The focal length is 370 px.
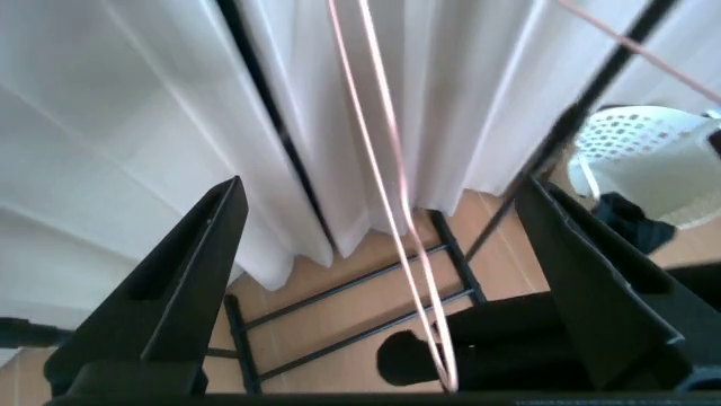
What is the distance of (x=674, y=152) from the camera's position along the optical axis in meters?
1.09

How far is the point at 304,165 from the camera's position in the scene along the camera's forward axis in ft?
2.13

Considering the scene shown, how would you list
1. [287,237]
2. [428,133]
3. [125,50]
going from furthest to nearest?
[287,237] → [428,133] → [125,50]

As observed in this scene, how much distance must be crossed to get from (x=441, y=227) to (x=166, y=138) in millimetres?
913

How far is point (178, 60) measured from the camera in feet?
1.33

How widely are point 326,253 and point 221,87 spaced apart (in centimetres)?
72.1

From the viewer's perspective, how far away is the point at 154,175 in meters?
0.56

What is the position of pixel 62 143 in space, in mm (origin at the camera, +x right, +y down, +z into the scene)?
(-353, -72, 438)

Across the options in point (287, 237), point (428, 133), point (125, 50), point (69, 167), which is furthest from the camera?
point (287, 237)

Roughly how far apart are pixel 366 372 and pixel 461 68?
0.88 meters

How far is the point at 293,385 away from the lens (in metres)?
1.07

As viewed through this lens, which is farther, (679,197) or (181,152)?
(679,197)

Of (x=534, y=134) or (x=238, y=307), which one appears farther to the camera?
(x=238, y=307)

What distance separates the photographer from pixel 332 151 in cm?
65.9

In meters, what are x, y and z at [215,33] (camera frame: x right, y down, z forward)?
(-0.142, -0.173, 0.370)

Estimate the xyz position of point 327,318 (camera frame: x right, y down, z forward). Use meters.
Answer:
(-0.090, 0.358, 1.146)

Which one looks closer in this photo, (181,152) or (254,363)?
(181,152)

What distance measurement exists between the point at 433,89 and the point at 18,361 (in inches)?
58.07

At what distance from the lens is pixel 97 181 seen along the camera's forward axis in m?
0.53

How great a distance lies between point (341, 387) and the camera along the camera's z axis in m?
1.06

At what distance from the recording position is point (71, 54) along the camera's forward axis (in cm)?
35.3

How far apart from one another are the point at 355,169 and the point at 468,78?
29.3 cm

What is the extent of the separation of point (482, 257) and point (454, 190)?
28.9 cm
